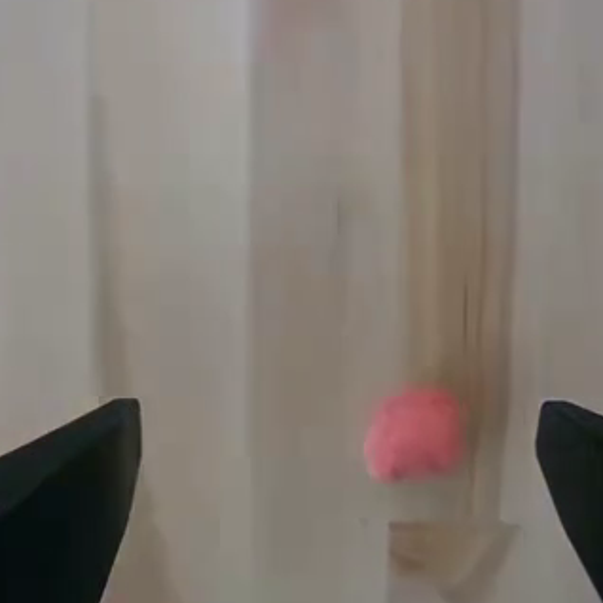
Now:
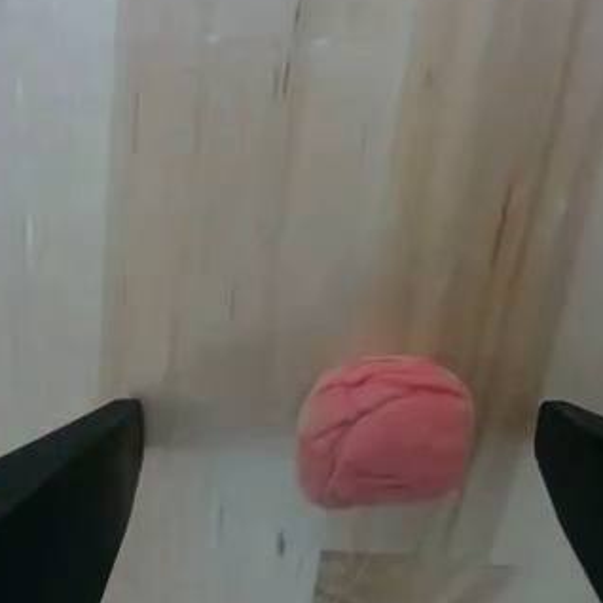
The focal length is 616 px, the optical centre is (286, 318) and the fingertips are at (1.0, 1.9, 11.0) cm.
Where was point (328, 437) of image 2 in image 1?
[382, 442]
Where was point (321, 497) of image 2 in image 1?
[383, 484]
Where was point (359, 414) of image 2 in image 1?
[398, 423]
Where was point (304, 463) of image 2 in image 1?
[370, 463]
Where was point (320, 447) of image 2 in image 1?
[378, 446]
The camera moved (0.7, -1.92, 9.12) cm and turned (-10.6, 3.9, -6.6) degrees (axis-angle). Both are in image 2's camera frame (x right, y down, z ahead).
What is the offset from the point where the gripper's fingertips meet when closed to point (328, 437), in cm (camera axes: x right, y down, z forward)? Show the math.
In image 1: (382, 442)
Lens distortion: small
Without the rotation = (382, 442) rotated by (10.6, -3.9, 6.6) degrees = (330, 334)
Disparity in y = 334 - 437 = -103 px
Pixels from centre = 334 - 318 = 16 px
Depth = (focal length * move down - pixels from centre * move ahead) / disparity = (616 * (-1.92) - 16 * 9.12) / (-103) = (-1182.72 - 145.92) / (-103) = -1328.64 / (-103) = 12.9 cm
Right of the camera = (x - centre x) * depth / focal length = (328 - 286) * 12.9 / 616 = 0.9 cm
Down from the camera = (y - centre y) * depth / focal length = (437 - 318) * 12.9 / 616 = 2.5 cm
From the fingertips = (right, down, depth) - fingertips = (0.9, 2.5, 12.9) - (1.0, 1.9, 11.0) = (-0.1, 0.6, 1.9) cm
Between the fingers? no
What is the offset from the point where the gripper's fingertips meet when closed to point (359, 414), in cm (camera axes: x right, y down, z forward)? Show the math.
In image 1: (398, 423)
Lens distortion: small
Without the rotation = (398, 423) rotated by (10.6, -3.9, 6.6) degrees = (348, 317)
Disparity in y = 317 - 414 = -97 px
Pixels from centre = 317 - 318 = -1 px
Depth = (focal length * move down - pixels from centre * move ahead) / disparity = (616 * (-1.92) - (-1) * 9.12) / (-97) = (-1182.72 - (-9.12)) / (-97) = -1173.6 / (-97) = 12.1 cm
Right of the camera = (x - centre x) * depth / focal length = (359 - 286) * 12.1 / 616 = 1.4 cm
Down from the camera = (y - centre y) * depth / focal length = (414 - 318) * 12.1 / 616 = 1.9 cm
From the fingertips = (right, down, depth) - fingertips = (1.4, 1.9, 12.1) - (1.0, 1.9, 11.0) = (0.4, 0.0, 1.1) cm
Between the fingers? maybe
